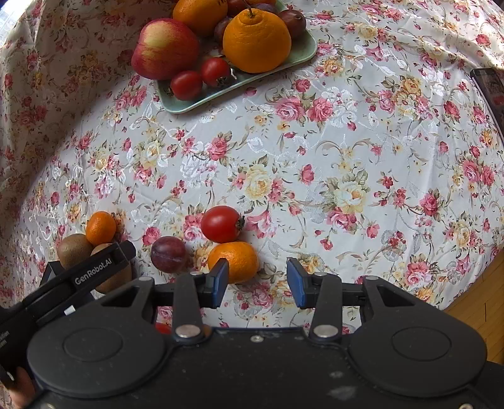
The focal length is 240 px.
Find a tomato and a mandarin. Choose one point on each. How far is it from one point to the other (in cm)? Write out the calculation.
Tomato: at (223, 223), depth ≈ 18.6 cm
Mandarin: at (256, 42), depth ≈ 16.8 cm
Gap in the image plane ≈ 15.9 cm
Depth gap = 18.6 - 16.8 = 1.8 cm
Total distance = √(gap in the image plane² + depth gap²) = √(15.9² + 1.8²) = 16.0 cm
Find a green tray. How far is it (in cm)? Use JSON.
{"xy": [303, 48], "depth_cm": 20.8}
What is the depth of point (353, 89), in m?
0.20
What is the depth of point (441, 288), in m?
0.18
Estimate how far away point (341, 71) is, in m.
0.20
